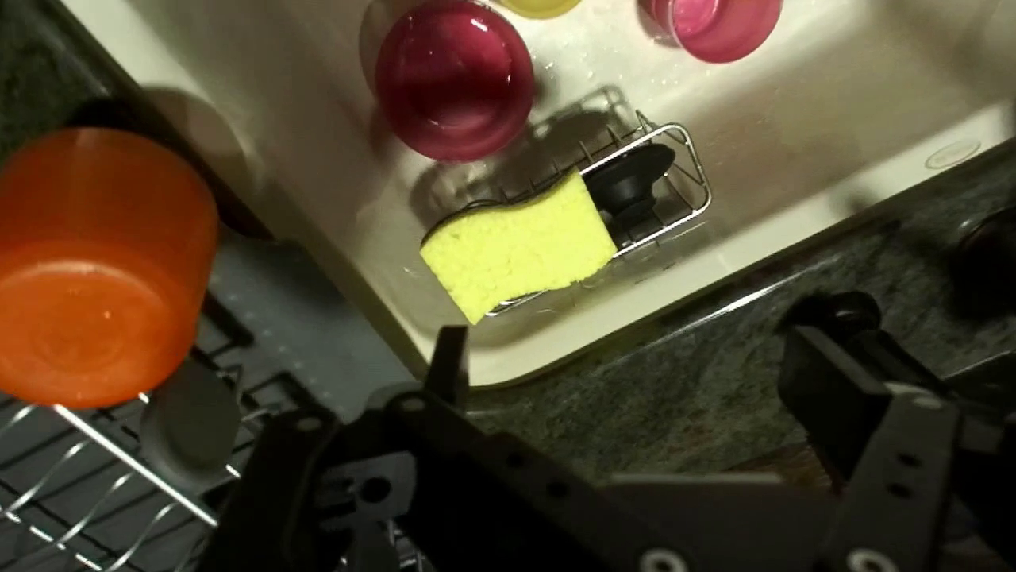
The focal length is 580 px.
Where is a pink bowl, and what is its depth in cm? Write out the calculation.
Position in the image: (456, 86)
Endpoints: (375, 81), (533, 81)
Size in pixels = 533 - 375 = 158 px
Real size ~ 12.4 cm
Depth = focal length * real size / size in pixels = 580 * 12.4 / 158 = 45.5 cm
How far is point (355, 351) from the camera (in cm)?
32.9
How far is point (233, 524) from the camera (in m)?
0.084
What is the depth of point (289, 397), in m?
0.341
